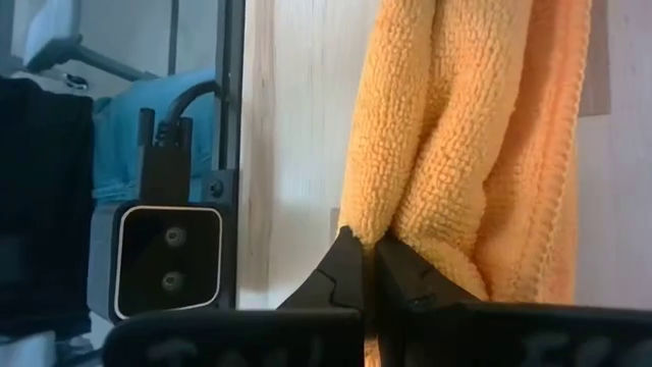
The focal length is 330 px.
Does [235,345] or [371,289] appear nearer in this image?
[235,345]

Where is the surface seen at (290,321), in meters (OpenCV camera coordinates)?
(-0.004, 0.014, 0.035)

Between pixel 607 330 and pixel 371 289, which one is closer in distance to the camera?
pixel 607 330

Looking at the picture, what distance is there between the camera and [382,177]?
9.5 centimetres

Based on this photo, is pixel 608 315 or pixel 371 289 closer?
pixel 608 315

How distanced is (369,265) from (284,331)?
55mm

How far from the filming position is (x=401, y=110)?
0.315 feet

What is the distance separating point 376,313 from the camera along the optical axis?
0.084m

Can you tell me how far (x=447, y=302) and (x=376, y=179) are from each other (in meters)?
0.042

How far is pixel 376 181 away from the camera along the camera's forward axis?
0.313 feet

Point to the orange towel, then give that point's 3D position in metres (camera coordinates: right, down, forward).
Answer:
(392, 208), at (0.019, 0.007, 0.097)

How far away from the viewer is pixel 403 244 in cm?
9.3

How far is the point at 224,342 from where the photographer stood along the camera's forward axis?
0.116 feet

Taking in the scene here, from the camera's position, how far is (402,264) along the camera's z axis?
0.257 feet

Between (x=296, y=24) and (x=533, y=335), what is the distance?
0.516ft

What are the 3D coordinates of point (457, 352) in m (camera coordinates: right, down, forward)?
(0.017, 0.022, 0.043)

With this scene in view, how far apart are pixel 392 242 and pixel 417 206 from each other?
0.041ft

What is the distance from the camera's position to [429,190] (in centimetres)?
9.4
